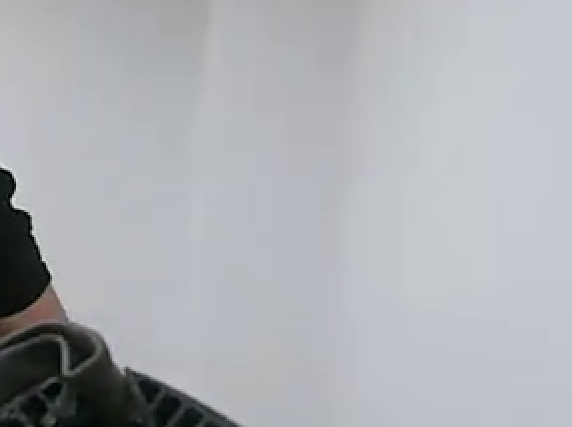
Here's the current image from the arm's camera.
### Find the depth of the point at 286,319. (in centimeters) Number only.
115.6

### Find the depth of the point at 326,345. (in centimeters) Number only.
116.5

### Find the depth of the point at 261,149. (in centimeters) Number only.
117.1

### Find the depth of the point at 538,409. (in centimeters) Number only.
69.5

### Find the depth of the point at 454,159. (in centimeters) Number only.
85.3

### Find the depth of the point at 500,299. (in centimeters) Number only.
75.7

